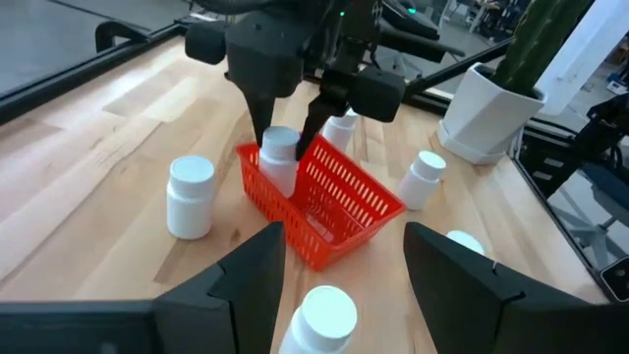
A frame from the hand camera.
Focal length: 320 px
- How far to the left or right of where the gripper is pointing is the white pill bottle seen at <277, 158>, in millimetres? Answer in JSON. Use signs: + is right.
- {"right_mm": -49}
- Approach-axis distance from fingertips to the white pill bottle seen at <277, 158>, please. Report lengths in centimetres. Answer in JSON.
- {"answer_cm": 19.6}
